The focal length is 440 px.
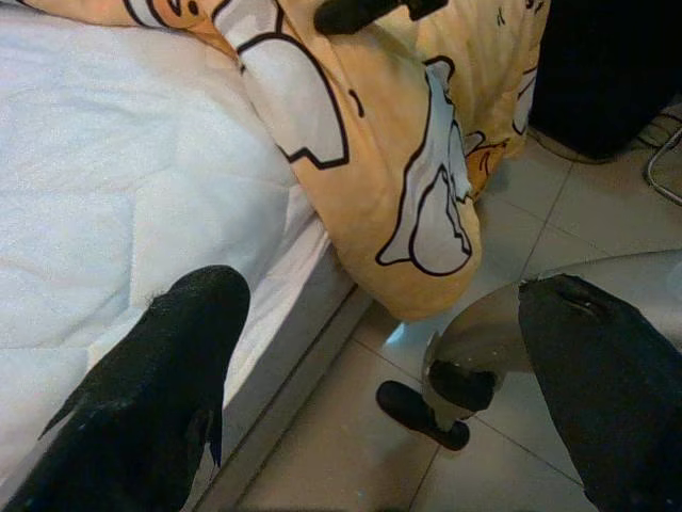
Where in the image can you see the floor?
[533,212]

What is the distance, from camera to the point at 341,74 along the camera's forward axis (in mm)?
339

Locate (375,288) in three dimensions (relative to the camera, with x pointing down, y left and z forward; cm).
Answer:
(3.6, -3.2, 50.2)

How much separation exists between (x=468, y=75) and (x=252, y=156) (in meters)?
0.323

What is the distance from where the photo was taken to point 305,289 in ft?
1.279

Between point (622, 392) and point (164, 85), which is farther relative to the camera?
point (164, 85)

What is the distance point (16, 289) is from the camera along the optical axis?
259 mm

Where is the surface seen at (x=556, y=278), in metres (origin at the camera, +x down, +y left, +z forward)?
(0.005, -0.045, 0.094)

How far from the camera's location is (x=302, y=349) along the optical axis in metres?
0.526

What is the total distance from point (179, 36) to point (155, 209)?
0.563ft

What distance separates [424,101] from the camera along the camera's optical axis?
399 millimetres

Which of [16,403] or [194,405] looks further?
[16,403]

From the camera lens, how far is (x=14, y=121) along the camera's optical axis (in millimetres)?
317

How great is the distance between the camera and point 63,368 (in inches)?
10.00

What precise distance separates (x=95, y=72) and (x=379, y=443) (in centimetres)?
72.0

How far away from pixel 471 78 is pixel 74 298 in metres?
0.487

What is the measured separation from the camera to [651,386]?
0.063 metres

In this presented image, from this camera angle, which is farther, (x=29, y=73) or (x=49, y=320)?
(x=29, y=73)
